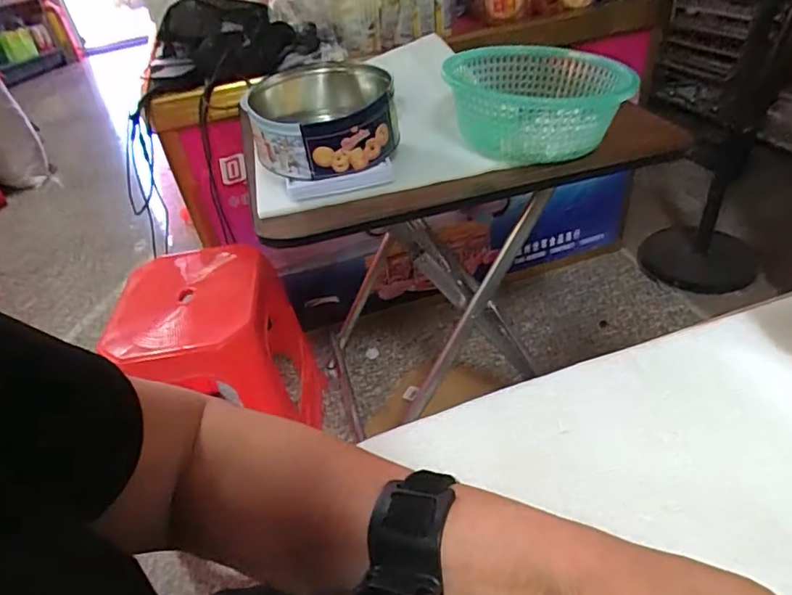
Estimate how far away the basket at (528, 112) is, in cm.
71.2
